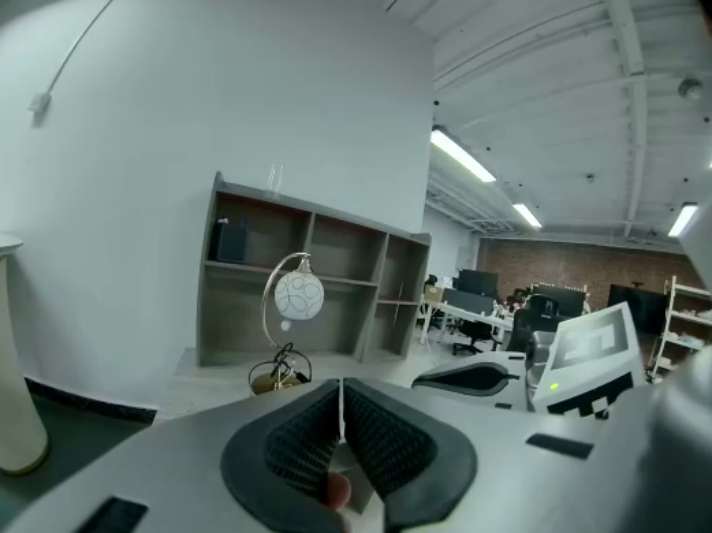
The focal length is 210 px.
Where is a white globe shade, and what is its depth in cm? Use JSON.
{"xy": [297, 293], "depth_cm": 49.5}
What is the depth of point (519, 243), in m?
4.236
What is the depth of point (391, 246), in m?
0.958
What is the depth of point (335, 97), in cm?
73.8
